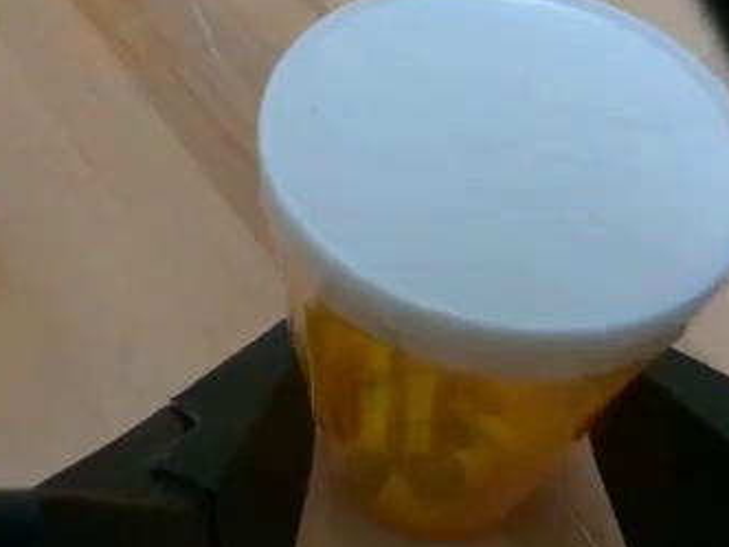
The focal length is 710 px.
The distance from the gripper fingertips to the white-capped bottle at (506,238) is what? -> Around 5.4 centimeters to the white-capped bottle at (506,238).
